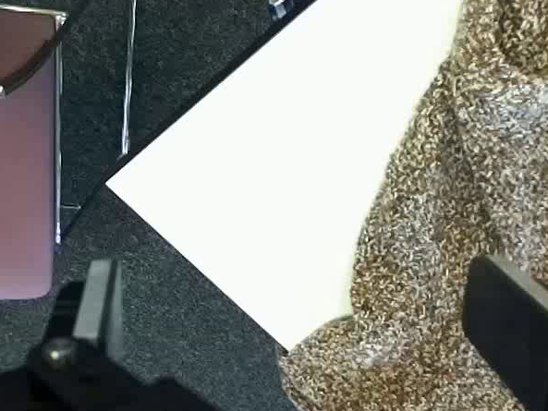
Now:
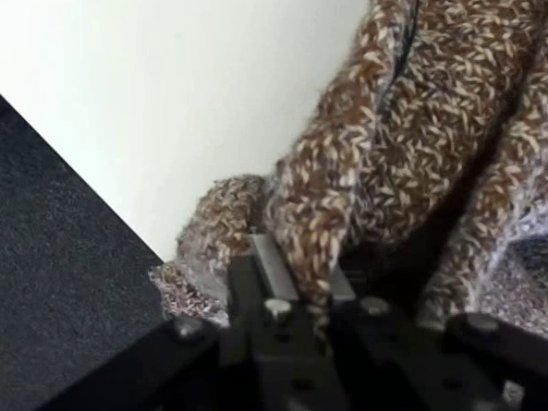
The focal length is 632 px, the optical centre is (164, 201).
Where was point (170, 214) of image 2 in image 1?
[295, 311]
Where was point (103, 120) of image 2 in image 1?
[237, 239]
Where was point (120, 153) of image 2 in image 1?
[252, 264]
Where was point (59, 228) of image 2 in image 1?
[133, 295]
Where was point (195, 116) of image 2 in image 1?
[317, 232]
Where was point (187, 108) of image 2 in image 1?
[310, 225]
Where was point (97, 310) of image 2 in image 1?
[172, 371]
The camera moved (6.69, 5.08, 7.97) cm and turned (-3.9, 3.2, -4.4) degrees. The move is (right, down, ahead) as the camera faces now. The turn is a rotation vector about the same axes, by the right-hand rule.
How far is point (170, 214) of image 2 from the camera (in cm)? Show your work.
Match in image 1: (295, 311)
Lens distortion: small
Corrected for the turn = (295, 311) rotated by (3.9, -3.2, 4.4) degrees = (251, 274)
Parallax in x = 251 - 170 = 81 px
Pixels from centre = 251 - 164 = 87 px
Depth = (focal length × move right - pixels from centre × move ahead) / parallax = (632 × 6.69 - 87 × 7.97) / 81 = (4228.08 - 693.39) / 81 = 3534.69 / 81 = 43.6 cm
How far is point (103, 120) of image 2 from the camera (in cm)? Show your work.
Match in image 1: (237, 239)
Lens distortion: small
Corrected for the turn = (237, 239) rotated by (3.9, -3.2, 4.4) degrees = (200, 200)
Parallax in x = 200 - 103 = 97 px
Pixels from centre = 200 - 164 = 36 px
Depth = (focal length × move right - pixels from centre × move ahead) / parallax = (632 × 6.69 - 36 × 7.97) / 97 = (4228.08 - 286.92) / 97 = 3941.16 / 97 = 40.6 cm
